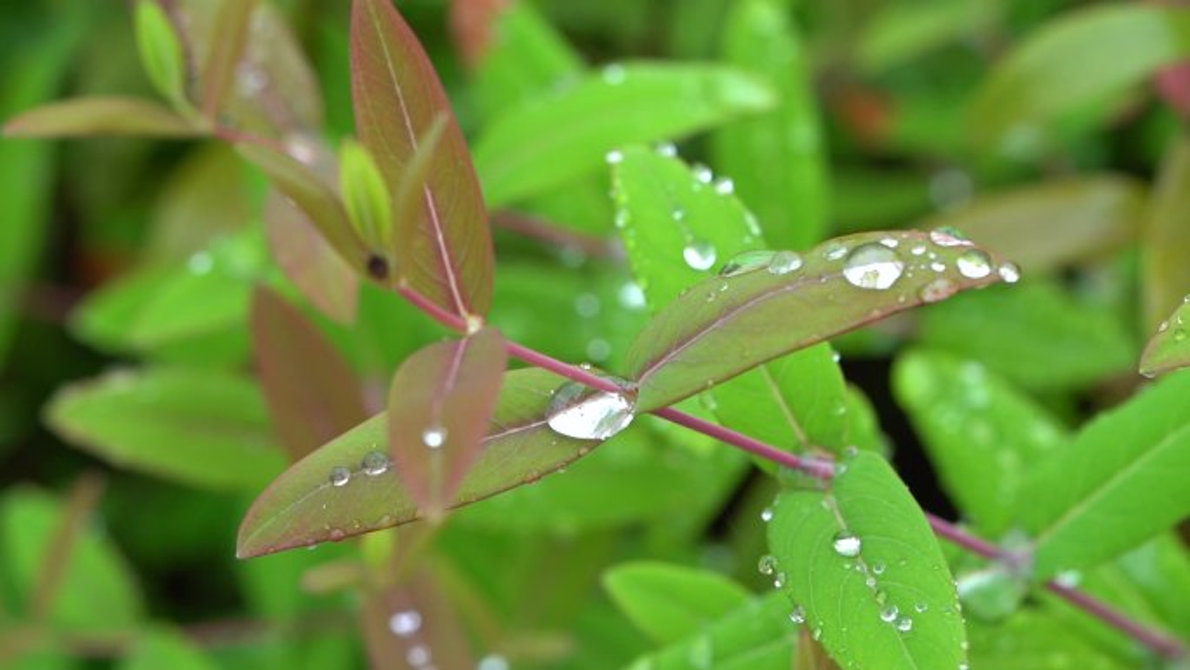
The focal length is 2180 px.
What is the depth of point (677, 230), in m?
0.166
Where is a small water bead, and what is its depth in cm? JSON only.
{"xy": [588, 413], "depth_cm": 14.5}
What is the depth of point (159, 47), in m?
0.185
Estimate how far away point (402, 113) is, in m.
0.151
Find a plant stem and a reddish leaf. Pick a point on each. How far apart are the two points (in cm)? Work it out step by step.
Plant stem: pixel (816, 469), depth ≈ 15.6 cm
Reddish leaf: pixel (797, 305), depth ≈ 13.8 cm
Offset across the image ≈ 1.2 cm
Depth offset = 15.6 - 13.8 = 1.8 cm
Straight-line distance = √(offset across the image² + depth offset²) = √(1.2² + 1.8²) = 2.2 cm
